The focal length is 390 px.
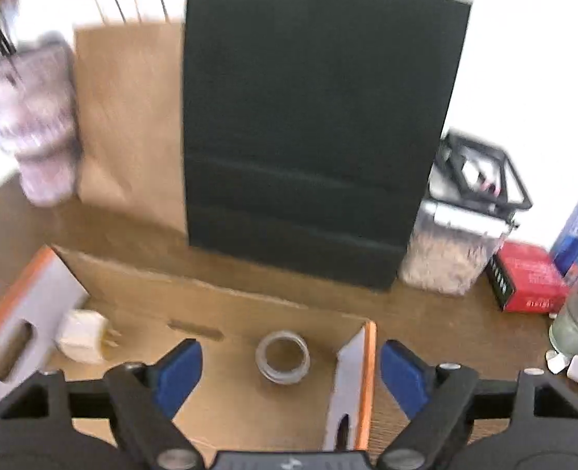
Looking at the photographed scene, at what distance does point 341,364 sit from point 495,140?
31.8 cm

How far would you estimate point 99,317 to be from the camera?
1.106 feet

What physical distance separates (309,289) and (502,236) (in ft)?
0.73

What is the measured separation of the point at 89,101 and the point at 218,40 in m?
0.24

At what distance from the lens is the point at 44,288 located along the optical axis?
0.33m

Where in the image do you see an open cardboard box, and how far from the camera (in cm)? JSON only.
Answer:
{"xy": [209, 295], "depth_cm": 34.3}

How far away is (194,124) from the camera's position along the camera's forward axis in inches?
14.89

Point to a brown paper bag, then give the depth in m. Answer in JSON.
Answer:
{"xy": [131, 114], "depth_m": 0.432}

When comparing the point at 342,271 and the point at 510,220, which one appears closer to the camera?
the point at 510,220

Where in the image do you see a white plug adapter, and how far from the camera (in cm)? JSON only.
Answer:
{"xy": [84, 336], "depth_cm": 31.8}

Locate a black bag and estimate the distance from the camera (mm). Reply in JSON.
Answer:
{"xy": [312, 124], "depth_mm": 346}

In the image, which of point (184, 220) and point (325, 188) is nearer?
point (325, 188)

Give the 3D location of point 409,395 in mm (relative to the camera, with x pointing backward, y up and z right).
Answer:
(-102, -46, 35)

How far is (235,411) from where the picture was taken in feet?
1.03

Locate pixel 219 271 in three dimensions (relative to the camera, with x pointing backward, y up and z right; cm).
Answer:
(-44.9, -4.3, -8.2)

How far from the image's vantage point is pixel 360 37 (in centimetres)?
28.7

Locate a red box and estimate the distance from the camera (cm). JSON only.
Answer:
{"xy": [527, 282], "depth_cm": 41.0}

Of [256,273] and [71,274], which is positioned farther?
[256,273]

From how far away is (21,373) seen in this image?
28.4cm

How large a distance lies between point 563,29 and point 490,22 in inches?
3.55

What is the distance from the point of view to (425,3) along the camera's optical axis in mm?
254

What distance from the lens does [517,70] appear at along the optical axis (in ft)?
1.15
